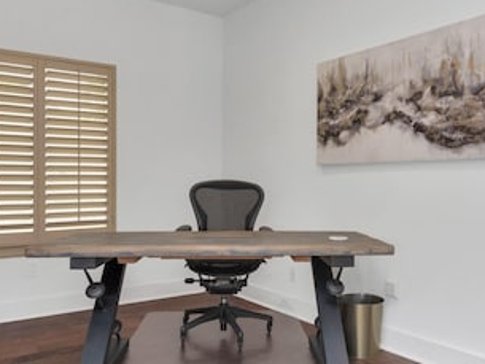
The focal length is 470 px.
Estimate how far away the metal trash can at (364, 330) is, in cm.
283.0
